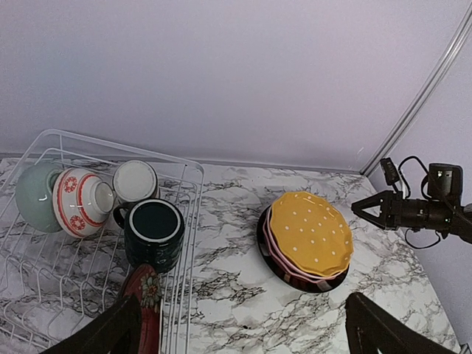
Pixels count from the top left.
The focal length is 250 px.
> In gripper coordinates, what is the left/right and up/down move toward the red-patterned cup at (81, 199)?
Left by 22.8 cm, down by 6.0 cm.
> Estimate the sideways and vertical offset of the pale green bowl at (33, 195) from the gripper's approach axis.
Left by 30.8 cm, down by 4.6 cm.
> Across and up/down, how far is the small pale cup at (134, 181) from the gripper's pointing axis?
Left by 15.6 cm, down by 5.0 cm.
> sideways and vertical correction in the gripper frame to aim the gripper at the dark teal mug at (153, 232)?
Left by 11.2 cm, down by 9.5 cm.
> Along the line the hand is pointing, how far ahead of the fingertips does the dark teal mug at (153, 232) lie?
18.5 cm.
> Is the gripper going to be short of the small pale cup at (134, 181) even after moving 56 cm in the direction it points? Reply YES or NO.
NO.
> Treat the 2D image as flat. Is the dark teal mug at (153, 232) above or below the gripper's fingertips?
Above.
